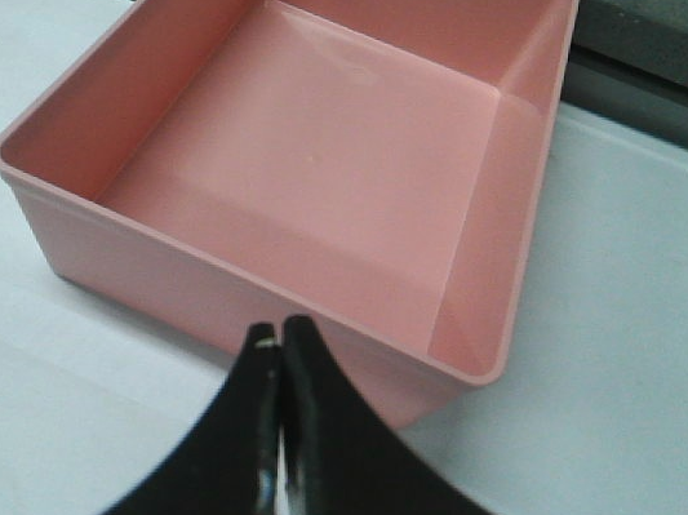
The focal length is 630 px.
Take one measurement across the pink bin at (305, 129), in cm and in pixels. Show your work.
Physical size ≈ 23.7 cm
Opposite edges: (105, 35), (532, 225)
Size in the image = sqrt((532 - 105)^2 + (225 - 35)^2) = 467 px
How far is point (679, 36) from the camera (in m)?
0.441
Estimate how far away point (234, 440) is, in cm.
7.5
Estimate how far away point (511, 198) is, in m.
0.351
